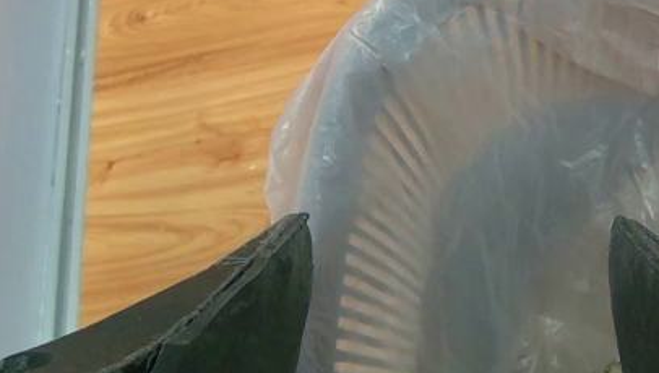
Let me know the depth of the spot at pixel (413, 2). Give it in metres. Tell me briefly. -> 0.177 m, roughly.
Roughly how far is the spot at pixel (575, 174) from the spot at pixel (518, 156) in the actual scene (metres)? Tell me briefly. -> Just about 0.028 m.
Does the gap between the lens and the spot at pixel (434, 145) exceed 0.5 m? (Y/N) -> N
